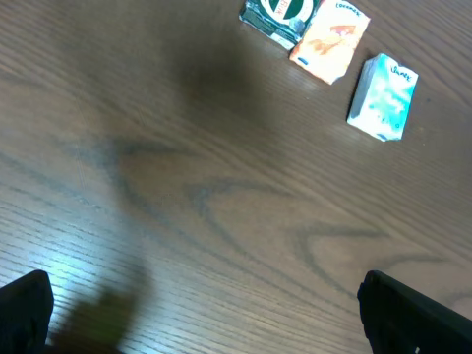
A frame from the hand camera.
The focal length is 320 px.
find the forward offset of the snack packet at 324,50 from the fingertips along the gripper's axis
Use centimeters.
25.3
Current distance from fingertips to the green packet at 277,16? Use centimeters.
27.5
To grab the snack packet at 324,50, do I steer left or right?
right
